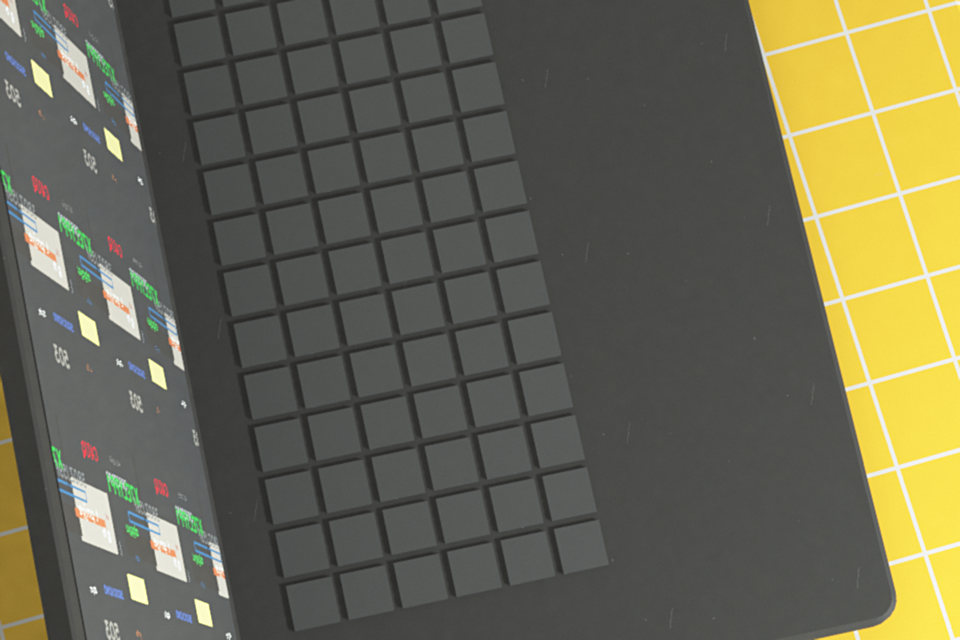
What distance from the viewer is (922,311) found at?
39.14 inches

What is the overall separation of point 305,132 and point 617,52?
11.7 centimetres

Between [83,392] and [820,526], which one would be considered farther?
[820,526]

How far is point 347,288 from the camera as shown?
98.1 cm

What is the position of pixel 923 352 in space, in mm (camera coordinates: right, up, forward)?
(159, -12, 991)

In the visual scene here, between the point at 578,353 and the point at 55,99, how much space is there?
215 mm

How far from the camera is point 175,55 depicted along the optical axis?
100.1cm

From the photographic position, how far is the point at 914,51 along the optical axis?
101.6cm

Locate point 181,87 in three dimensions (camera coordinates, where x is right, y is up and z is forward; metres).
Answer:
(-0.108, 0.084, 0.998)

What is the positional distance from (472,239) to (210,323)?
98 millimetres

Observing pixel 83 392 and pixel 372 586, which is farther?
pixel 372 586

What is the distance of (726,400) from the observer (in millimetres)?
974

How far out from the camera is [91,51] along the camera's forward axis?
0.942 m

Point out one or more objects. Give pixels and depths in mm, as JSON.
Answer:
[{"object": "laptop", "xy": [419, 326], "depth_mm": 978}]

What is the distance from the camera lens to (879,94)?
1012mm

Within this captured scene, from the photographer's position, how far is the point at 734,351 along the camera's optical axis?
3.209 feet

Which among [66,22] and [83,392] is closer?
[83,392]

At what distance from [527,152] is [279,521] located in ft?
0.524
